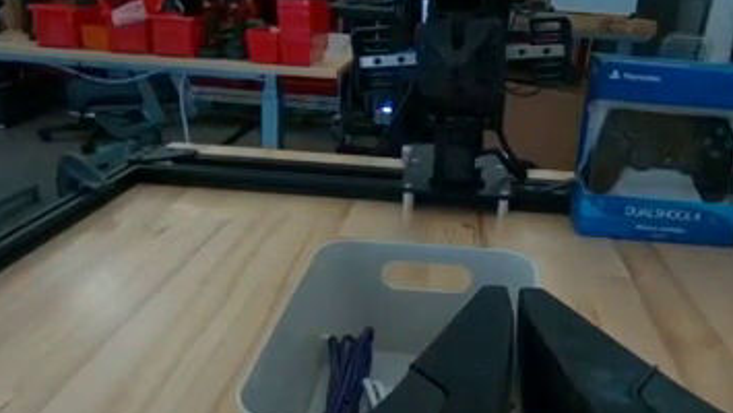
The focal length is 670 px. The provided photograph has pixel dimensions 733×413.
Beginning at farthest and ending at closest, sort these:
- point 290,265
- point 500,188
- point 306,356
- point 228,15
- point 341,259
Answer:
point 228,15
point 500,188
point 290,265
point 341,259
point 306,356

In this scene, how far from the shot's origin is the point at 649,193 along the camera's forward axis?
2.279 feet

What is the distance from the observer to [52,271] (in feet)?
1.921

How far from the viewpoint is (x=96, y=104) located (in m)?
3.983

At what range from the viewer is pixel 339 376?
0.407m

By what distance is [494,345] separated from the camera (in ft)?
0.265

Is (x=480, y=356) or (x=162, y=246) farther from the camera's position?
(x=162, y=246)

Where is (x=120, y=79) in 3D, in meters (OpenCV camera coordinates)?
(-1.309, -0.687, 3.843)

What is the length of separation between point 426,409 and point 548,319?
0.102 ft

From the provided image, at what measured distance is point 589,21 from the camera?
2.348 m

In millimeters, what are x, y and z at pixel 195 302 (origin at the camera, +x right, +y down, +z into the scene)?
(-129, 74, 539)

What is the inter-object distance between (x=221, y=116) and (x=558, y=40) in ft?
13.768

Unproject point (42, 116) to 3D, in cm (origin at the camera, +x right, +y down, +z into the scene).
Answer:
(-213.0, -59.7, 479.5)

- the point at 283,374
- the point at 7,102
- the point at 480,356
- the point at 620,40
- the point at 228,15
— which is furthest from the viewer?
the point at 7,102

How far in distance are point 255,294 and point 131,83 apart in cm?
362.9

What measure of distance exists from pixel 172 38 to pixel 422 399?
2611 millimetres

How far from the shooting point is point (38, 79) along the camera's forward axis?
4.755 metres

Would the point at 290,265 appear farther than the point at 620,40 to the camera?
No

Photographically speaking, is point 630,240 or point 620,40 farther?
point 620,40

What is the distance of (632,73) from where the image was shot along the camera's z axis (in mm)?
644

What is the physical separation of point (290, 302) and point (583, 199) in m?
0.420

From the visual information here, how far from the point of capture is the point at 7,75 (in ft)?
14.852

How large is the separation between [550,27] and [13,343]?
461mm
